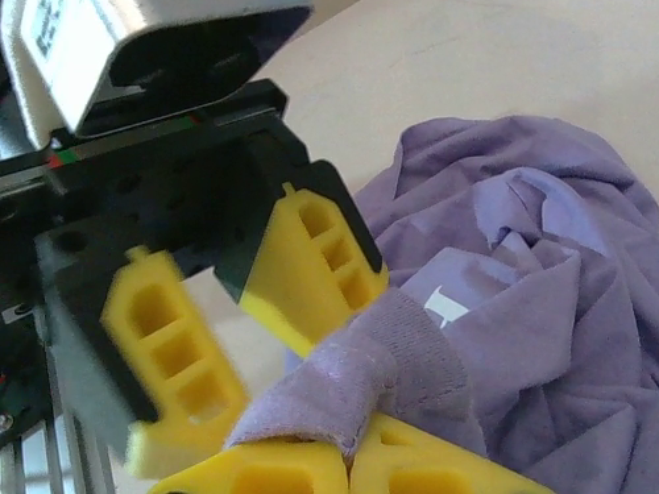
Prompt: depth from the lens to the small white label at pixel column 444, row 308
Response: 11.1 inches.

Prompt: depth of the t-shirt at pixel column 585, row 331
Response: 10.0 inches.

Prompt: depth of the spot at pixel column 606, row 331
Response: 9.9 inches.

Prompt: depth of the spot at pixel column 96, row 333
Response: 4.4 inches.

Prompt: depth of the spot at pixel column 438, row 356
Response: 4.0 inches.

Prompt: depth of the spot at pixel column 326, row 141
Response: 20.8 inches.

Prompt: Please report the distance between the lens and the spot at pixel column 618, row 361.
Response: 9.7 inches.

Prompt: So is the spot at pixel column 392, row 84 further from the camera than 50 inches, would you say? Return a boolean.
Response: False

